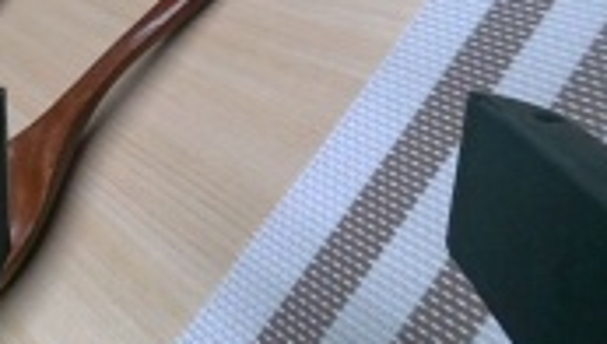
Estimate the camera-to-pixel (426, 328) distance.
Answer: 5.7 inches
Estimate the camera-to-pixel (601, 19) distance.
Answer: 6.3 inches
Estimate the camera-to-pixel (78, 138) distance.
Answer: 7.9 inches
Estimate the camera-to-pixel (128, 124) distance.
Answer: 7.8 inches
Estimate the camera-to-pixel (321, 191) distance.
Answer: 6.5 inches
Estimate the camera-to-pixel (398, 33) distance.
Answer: 7.0 inches
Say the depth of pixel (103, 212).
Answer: 7.3 inches
